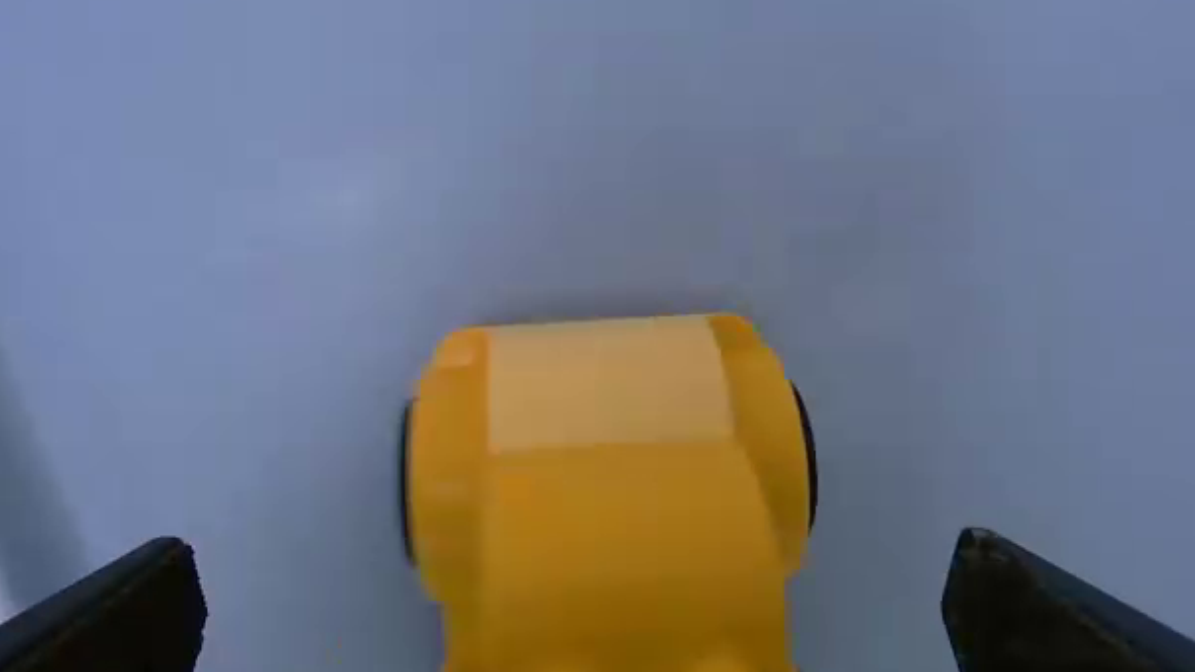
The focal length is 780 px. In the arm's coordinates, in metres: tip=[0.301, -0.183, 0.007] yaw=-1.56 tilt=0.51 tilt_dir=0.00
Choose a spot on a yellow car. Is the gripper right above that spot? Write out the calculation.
Yellow car: at (662, 619)
Where the gripper would land: (570, 578)
Offset right in the image ≈ 0.010 m
Offset up in the image ≈ -0.002 m
Image right, in the arm's axes = (cos(yaw), sin(yaw)) = (cos(-1.56), sin(-1.56)) = (0.011, -1.000)
Image up, in the arm's axes = (-sin(yaw), cos(yaw)) = (1.000, 0.011)
Move = offset right · image right + offset up · image up = 0.010 · (0.011, -1.000) + (-0.002) · (1.000, 0.011) = (-0.002, -0.010) m
New position = tip + move = (0.301, -0.183) + (-0.002, -0.010) = (0.299, -0.193) m
Length of the move = √((-0.002)² + (-0.010)²) = 0.010 m
Lined up (within 0.02 m)? 0.010 < 0.02, so yes
